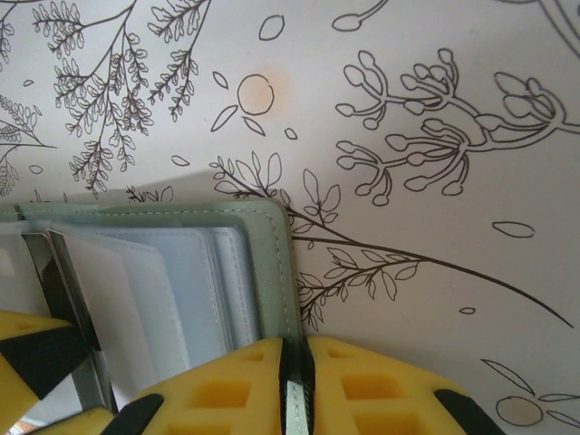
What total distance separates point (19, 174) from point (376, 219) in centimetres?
12.2

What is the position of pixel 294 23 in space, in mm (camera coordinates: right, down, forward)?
(0, -39, 70)

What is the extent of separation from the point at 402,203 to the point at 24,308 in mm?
145

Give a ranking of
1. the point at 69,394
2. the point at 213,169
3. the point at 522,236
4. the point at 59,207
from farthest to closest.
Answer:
the point at 69,394
the point at 59,207
the point at 213,169
the point at 522,236

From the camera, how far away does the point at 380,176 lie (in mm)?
73

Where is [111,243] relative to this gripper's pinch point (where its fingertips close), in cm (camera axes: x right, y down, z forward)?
(-5.3, -2.8, 0.7)

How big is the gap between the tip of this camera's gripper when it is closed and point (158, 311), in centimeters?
4.1

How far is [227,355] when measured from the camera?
0.259ft

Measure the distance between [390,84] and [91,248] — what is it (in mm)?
94

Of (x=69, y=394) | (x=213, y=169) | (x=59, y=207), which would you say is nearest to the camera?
(x=213, y=169)

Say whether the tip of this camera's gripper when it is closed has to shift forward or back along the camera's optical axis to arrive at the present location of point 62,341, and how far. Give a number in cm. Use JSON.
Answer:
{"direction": "forward", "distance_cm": 2.4}

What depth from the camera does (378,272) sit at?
0.079 m

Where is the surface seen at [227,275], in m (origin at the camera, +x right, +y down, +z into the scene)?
(-0.016, 0.014, 0.088)

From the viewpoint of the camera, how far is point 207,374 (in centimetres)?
7.1

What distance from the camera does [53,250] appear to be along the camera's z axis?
0.114 meters

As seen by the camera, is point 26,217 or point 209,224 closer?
point 209,224

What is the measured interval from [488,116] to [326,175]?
32 millimetres

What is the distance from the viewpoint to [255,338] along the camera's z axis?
0.090 meters

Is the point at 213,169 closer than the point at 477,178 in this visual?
No

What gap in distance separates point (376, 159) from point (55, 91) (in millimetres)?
95

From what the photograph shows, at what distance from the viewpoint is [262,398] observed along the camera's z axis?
0.062 meters

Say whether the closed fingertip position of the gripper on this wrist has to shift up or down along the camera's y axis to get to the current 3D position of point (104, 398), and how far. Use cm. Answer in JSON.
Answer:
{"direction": "down", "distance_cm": 3.2}

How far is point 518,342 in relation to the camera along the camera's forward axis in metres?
0.072

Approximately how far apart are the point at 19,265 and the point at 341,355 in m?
0.120

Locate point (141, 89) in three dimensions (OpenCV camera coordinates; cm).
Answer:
(-3.9, -3.3, 9.0)

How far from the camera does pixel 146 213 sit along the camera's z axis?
99 mm

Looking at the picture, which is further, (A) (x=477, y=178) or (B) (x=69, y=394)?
(B) (x=69, y=394)
